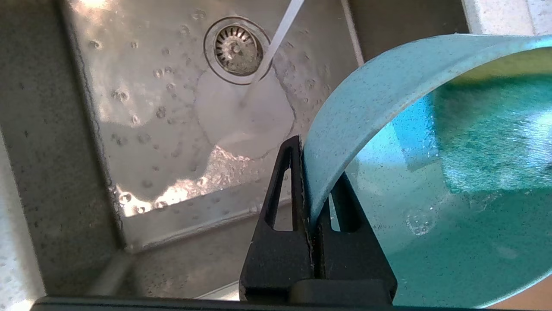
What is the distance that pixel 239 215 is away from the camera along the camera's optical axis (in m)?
0.45

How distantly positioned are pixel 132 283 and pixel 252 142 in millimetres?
272

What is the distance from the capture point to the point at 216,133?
18.18 inches

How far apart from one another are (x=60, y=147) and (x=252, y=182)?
272 mm

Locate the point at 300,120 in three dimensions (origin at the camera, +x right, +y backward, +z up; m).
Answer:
(0.045, -0.521, 0.071)

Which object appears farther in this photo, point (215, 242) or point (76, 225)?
point (215, 242)

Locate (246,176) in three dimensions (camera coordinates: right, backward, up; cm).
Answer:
(-5.0, -47.5, -3.0)

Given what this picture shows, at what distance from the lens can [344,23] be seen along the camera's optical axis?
55.8 cm

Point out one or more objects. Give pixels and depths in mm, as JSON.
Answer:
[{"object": "round strainer drain", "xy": [234, 47], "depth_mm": 484}]

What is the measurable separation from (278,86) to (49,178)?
367 mm

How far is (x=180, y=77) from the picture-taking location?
1.465 ft

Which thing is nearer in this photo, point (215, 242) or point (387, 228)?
point (387, 228)

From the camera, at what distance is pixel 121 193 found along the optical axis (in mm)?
398

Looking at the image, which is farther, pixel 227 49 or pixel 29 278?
pixel 227 49

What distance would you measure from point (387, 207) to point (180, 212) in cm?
33.1

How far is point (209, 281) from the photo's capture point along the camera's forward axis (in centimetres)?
27.6

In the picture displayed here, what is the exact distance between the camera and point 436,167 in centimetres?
17.2

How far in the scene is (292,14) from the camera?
0.26 metres
